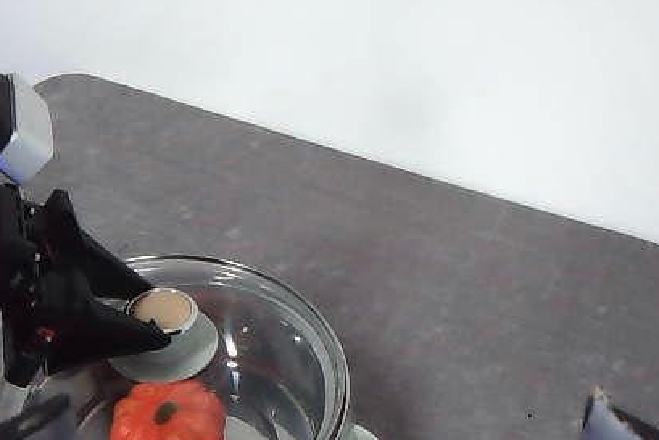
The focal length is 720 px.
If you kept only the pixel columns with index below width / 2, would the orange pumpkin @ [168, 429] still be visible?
Yes.
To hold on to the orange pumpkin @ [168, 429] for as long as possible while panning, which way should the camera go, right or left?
Left.
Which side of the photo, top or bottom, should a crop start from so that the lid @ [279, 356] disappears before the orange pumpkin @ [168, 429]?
Top.
